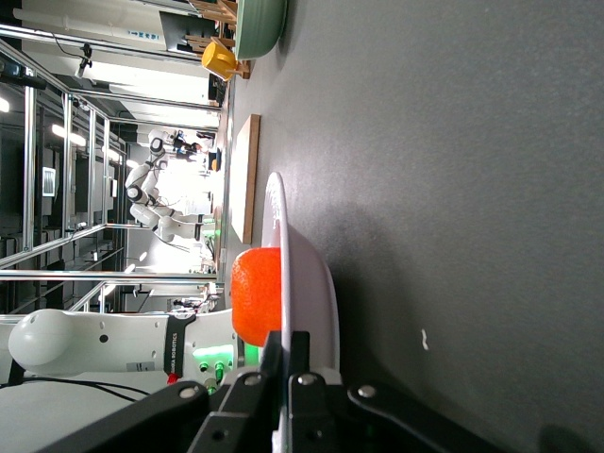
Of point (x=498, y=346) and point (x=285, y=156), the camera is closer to point (x=498, y=346).
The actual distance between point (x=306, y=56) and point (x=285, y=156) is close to 11.1 cm.
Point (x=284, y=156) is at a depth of 42.6 cm.
